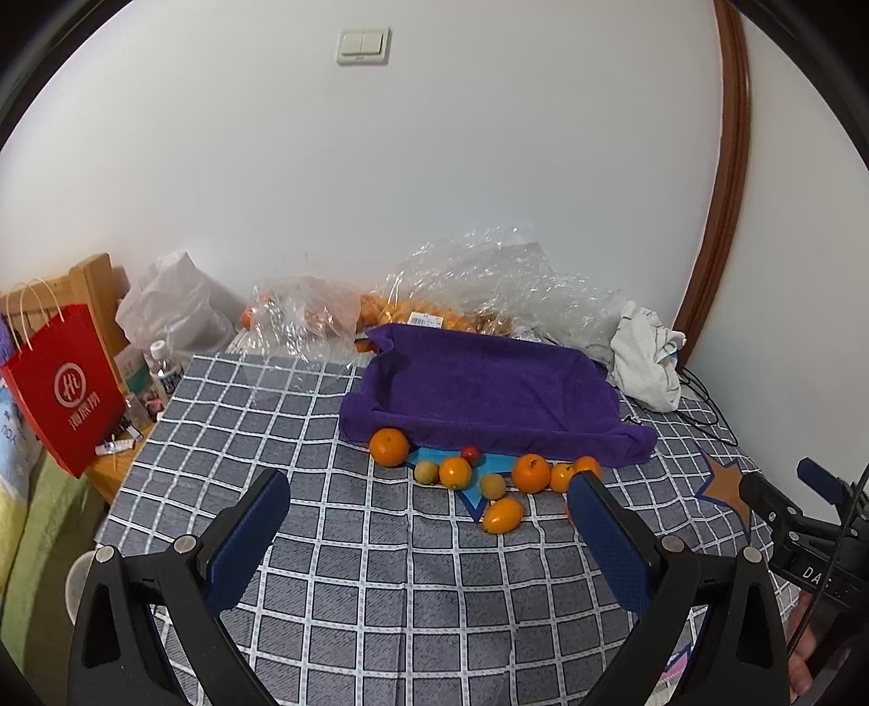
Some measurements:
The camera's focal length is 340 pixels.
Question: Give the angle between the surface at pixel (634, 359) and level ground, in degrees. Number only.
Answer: 63

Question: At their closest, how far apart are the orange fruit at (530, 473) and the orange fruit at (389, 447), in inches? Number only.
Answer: 4.3

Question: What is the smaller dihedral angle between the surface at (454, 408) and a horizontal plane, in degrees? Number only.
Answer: 0

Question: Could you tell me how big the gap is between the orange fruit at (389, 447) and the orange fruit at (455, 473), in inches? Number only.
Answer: 1.5

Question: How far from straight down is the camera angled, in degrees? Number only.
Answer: 57

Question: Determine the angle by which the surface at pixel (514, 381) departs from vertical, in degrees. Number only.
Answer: 88

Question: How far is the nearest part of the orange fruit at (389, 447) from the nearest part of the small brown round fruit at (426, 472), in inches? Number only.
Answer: 0.7

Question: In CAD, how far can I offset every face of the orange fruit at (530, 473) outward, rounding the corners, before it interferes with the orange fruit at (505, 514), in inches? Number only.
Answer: 1.2

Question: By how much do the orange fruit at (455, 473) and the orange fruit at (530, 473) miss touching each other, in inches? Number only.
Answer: 1.7

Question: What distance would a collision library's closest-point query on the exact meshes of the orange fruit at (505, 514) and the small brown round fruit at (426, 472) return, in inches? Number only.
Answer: 2.4

